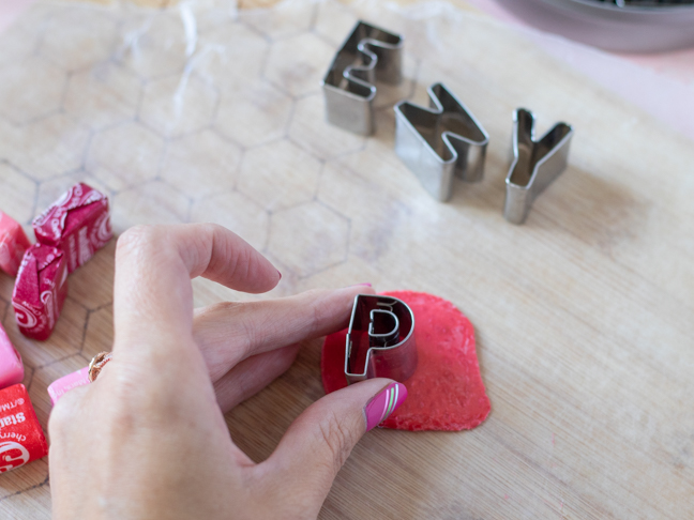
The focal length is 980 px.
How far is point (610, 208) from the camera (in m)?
0.286
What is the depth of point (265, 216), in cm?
28.8
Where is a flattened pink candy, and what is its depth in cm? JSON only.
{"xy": [434, 372], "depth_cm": 26.1}
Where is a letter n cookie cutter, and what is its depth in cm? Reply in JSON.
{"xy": [440, 141], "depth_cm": 29.8}
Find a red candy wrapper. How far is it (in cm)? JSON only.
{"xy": [40, 291], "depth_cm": 25.8}
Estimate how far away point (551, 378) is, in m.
0.263
